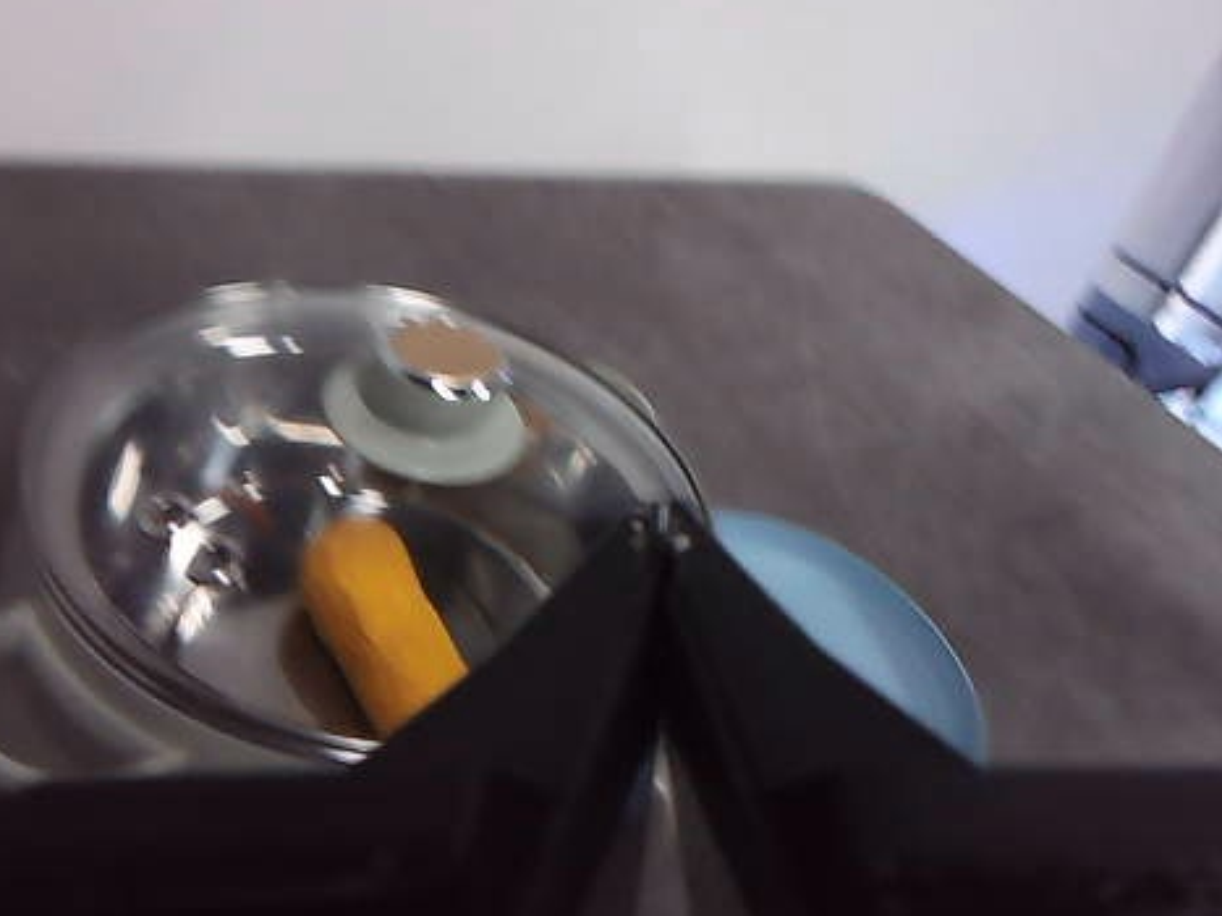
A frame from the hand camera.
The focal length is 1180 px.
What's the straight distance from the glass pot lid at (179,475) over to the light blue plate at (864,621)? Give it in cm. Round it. 37
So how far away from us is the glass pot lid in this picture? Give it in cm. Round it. 45
